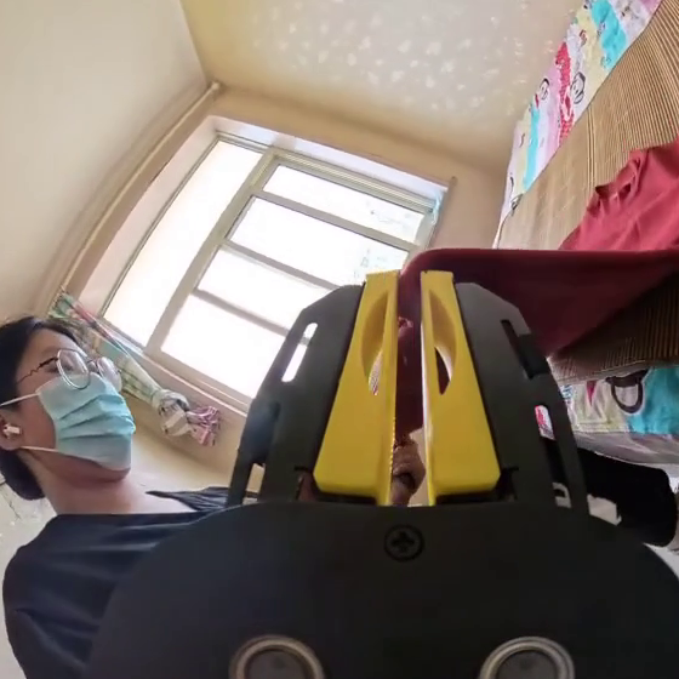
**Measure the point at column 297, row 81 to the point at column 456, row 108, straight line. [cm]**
138

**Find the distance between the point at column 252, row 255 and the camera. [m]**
2.66

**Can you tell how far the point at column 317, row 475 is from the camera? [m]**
0.07

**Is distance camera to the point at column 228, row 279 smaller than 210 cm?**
no

